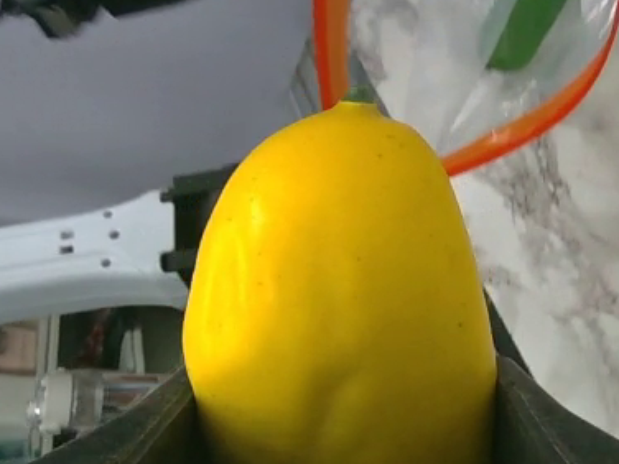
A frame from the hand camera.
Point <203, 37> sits 64.6cm from the camera.
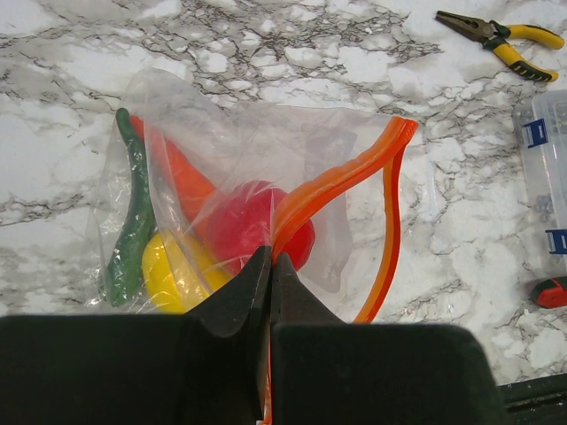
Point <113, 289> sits 30.1cm from the camera.
